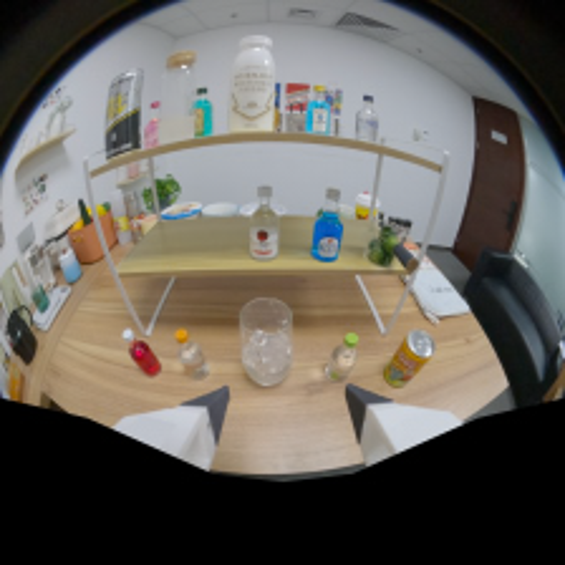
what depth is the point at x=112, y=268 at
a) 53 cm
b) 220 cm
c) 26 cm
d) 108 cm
c)
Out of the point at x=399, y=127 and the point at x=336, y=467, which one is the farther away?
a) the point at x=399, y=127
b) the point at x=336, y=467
a)
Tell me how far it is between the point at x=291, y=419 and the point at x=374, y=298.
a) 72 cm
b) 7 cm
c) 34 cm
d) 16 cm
c)
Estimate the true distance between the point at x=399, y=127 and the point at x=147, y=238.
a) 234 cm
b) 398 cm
a)
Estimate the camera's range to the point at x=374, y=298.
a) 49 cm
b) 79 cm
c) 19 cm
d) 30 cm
a)
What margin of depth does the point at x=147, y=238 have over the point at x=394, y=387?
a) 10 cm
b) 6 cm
b)
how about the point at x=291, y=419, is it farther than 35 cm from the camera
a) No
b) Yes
a)
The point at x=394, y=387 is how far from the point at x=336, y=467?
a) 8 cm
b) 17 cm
b)
